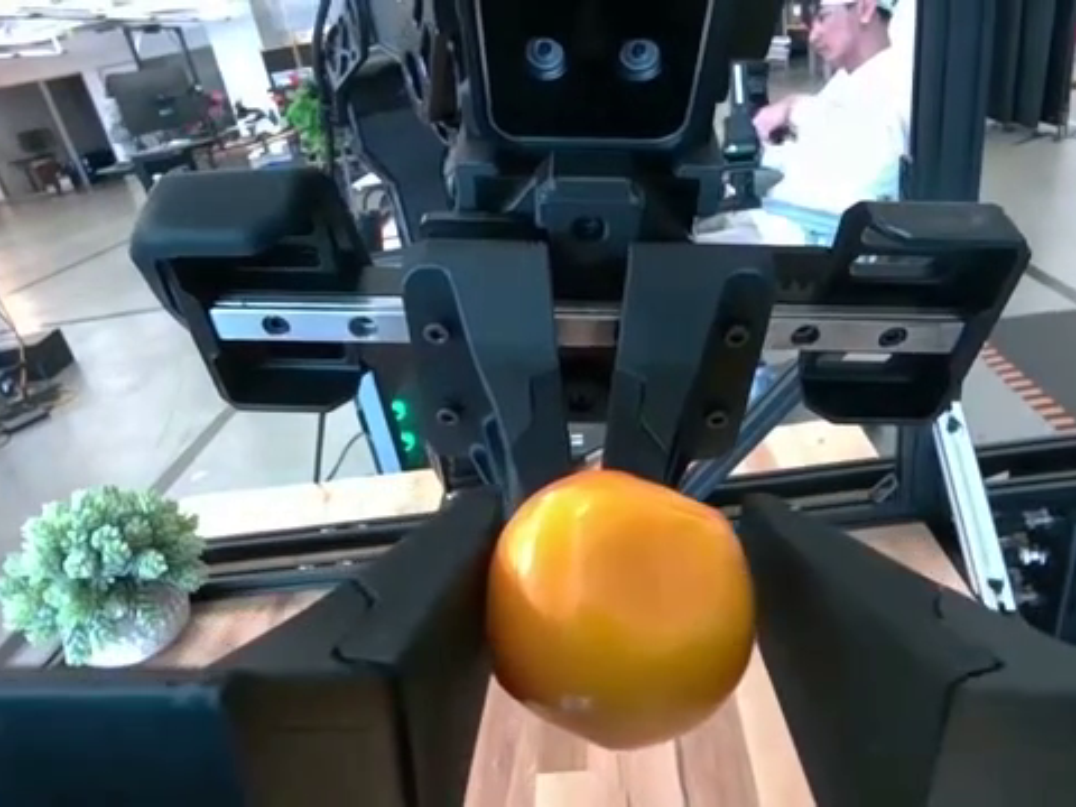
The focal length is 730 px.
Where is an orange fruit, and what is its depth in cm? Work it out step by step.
Pixel: (619, 606)
Endpoints: (494, 551), (745, 669)
Span in the image = √((745 − 494)² + (669 − 551)²) = 277 px
Real span ≈ 3.2 cm
Depth = focal length × real span ÷ span in the image = 730 × 3.2 ÷ 277 = 8.4 cm
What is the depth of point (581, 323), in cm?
16.4
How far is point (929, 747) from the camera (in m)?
0.063
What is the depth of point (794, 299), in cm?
16.6
